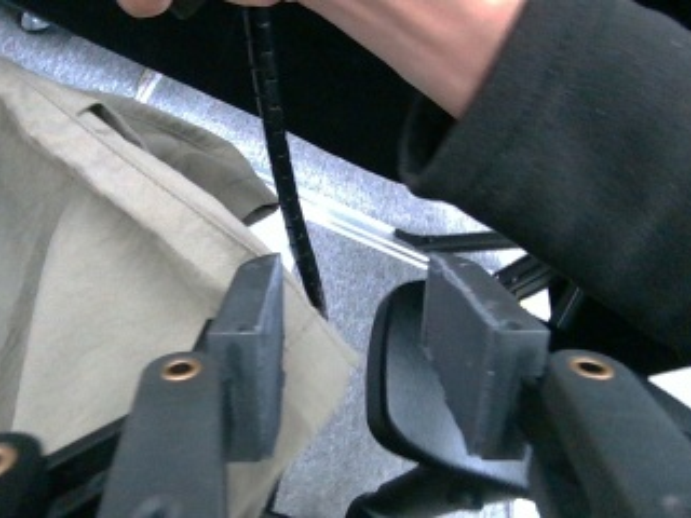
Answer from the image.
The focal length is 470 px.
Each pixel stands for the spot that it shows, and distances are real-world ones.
distance between pixel (372, 417) and pixel (502, 171):
11 centimeters
distance from pixel (188, 139) to pixel (540, 143):
19 centimeters
line length pixel (484, 188) to pixel (309, 199):
103 centimeters
